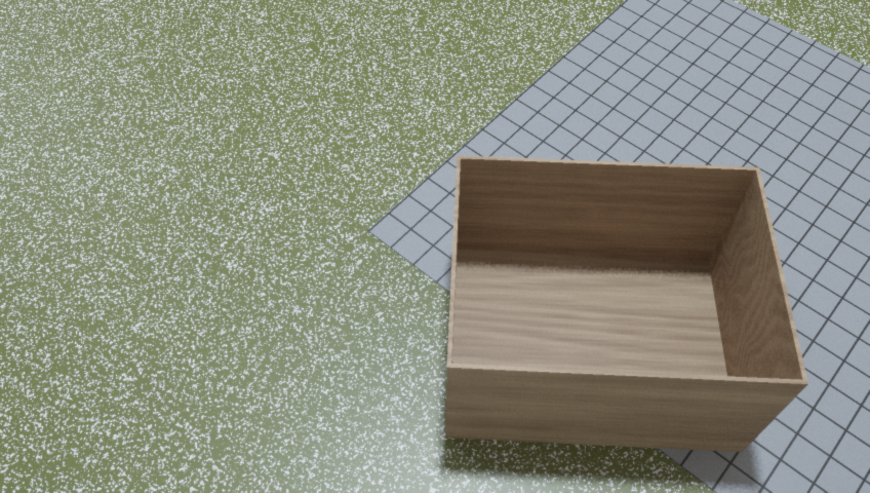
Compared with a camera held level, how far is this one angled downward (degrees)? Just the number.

56

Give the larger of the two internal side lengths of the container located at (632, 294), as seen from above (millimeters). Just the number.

147

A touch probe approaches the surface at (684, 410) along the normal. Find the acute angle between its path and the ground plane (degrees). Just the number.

0

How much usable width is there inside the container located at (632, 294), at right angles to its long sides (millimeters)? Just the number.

113

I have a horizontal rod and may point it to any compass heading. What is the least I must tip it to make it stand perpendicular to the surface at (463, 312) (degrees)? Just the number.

90

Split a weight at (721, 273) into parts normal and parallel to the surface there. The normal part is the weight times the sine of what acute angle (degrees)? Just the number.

0

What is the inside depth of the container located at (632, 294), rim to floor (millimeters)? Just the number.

83

